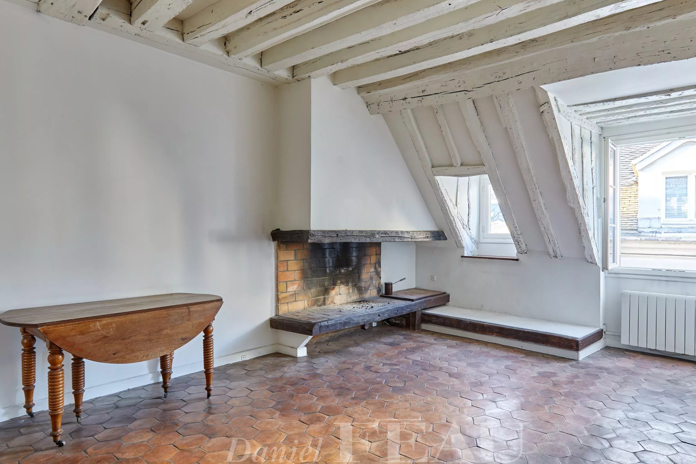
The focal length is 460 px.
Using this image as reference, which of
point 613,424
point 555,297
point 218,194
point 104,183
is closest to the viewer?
point 613,424

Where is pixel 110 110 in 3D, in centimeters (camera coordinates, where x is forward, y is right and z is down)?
(329, -166, -85)

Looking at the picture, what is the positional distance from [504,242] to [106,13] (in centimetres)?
442

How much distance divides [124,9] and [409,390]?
3.28m

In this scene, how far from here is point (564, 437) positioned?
254 centimetres

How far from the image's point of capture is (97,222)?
322cm

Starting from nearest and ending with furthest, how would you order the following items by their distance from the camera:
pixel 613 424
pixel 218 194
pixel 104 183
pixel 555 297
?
pixel 613 424, pixel 104 183, pixel 218 194, pixel 555 297

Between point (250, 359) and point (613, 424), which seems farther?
point (250, 359)

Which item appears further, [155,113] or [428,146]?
[428,146]

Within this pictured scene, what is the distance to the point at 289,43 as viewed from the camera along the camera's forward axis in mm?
3598

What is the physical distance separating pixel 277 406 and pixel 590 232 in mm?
3210

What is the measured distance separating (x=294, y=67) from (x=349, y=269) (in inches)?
83.6

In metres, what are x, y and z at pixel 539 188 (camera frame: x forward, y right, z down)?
(4.20, 1.81, -0.41)

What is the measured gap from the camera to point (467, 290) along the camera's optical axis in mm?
5428

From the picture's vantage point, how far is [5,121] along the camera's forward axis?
2867 mm

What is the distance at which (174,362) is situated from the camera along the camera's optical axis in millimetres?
3675

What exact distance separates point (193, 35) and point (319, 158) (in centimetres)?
137

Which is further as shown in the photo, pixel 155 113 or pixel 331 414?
pixel 155 113

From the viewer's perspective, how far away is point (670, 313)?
13.3ft

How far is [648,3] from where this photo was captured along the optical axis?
8.40 ft

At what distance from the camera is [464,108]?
13.1ft

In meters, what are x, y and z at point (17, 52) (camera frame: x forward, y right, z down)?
(2.91, -2.02, -1.10)

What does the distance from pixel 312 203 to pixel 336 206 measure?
0.31 meters
